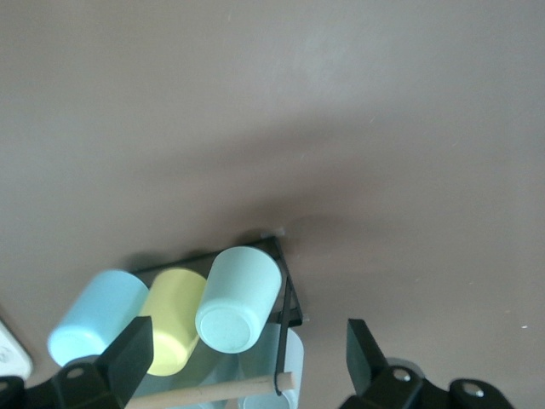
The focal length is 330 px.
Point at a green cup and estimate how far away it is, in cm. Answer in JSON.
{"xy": [238, 299], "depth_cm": 28.0}
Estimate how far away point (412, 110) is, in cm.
36.4
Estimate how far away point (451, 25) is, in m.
0.34
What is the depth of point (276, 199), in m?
0.41
